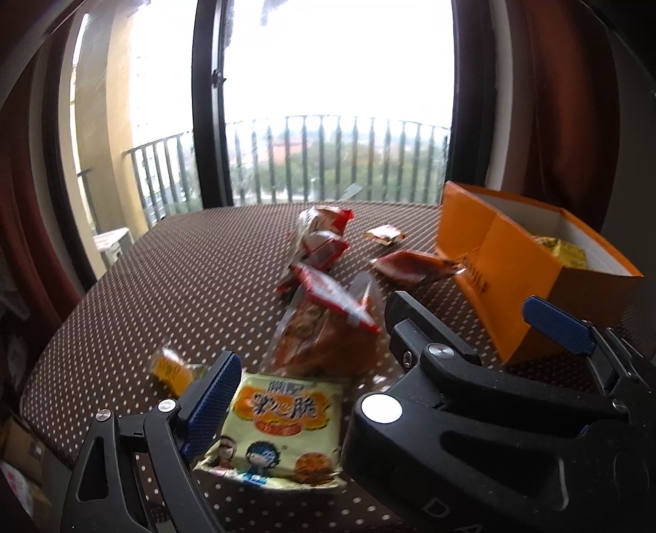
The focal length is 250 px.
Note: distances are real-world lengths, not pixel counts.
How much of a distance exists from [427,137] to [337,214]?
579mm

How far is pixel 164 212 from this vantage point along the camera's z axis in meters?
1.951

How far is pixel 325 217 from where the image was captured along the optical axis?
1.034 feet

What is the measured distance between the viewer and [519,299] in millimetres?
187

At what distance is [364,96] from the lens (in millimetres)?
583

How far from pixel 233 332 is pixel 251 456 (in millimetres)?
157

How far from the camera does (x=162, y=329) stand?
0.257m

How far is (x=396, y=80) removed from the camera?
54.7 centimetres

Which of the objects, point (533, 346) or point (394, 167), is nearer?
point (533, 346)

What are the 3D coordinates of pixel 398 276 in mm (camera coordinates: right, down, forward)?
(74, -10, 279)

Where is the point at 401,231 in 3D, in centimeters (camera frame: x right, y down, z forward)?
(13.1, -10.2, 46.1)

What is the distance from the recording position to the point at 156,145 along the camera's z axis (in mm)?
1553

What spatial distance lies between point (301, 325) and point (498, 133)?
0.769m

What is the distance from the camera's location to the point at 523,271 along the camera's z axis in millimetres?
180

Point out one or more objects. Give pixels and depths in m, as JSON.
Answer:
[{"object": "orange box", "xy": [529, 279], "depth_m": 0.172}, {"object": "red pouch", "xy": [414, 267], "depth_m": 0.264}, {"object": "worktop", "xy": [185, 279], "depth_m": 0.343}, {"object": "small sachet", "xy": [383, 235], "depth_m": 0.387}]

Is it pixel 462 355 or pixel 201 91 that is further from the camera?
pixel 201 91

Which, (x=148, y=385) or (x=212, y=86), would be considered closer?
(x=148, y=385)

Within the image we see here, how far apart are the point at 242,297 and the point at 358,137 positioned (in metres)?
0.609
